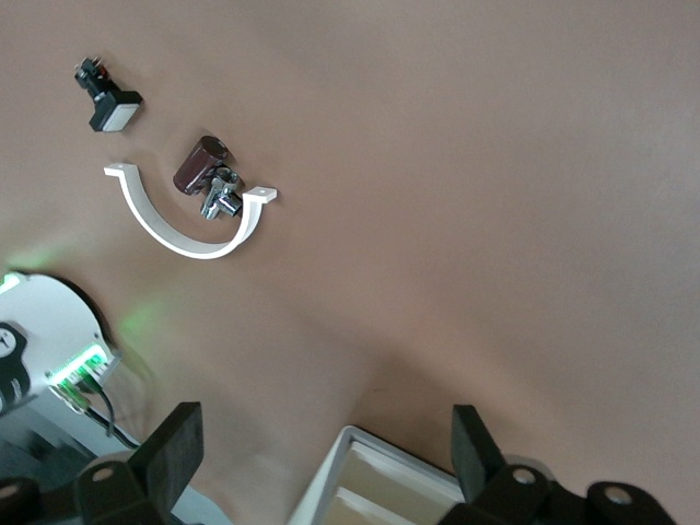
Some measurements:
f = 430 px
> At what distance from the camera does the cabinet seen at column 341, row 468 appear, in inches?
I'd estimate 20 in.
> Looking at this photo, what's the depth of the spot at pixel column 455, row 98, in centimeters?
Its depth is about 34 cm.
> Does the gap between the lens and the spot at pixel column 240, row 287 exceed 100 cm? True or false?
false
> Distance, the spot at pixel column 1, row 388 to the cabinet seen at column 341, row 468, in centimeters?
About 43 cm, straight-line.
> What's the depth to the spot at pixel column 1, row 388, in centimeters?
Close to 51 cm.
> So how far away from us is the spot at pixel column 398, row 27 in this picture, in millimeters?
That's 327 mm.
